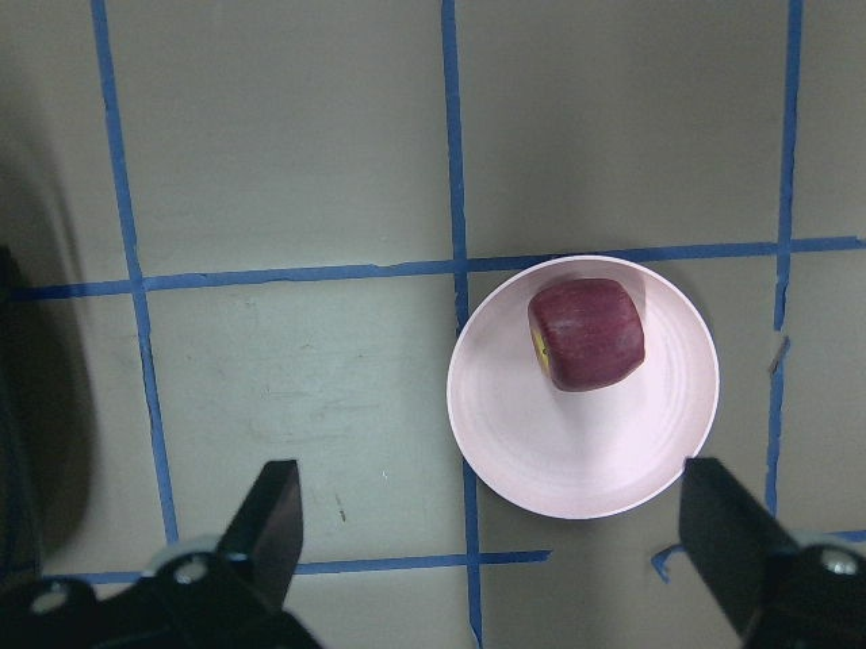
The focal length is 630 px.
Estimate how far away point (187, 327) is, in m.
0.47
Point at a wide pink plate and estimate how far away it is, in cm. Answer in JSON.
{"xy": [593, 453], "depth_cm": 48.6}
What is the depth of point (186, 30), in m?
0.43
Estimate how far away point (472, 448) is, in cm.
46.9
